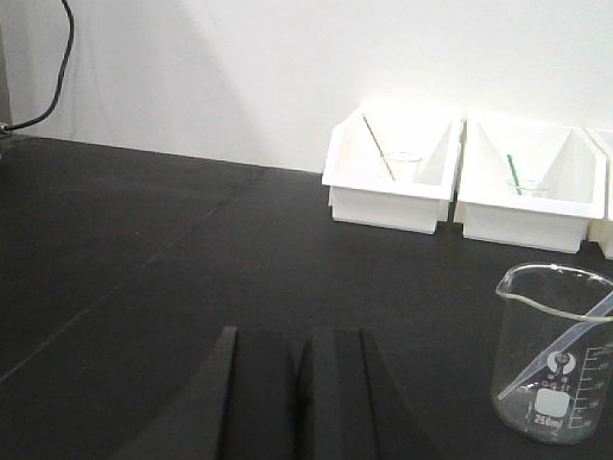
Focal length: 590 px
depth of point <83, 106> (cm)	98.6
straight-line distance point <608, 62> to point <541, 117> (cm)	10.8
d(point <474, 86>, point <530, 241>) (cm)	26.8
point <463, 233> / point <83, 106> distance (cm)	65.9
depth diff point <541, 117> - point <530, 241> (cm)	14.7
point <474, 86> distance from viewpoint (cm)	85.0
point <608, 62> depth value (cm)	80.4
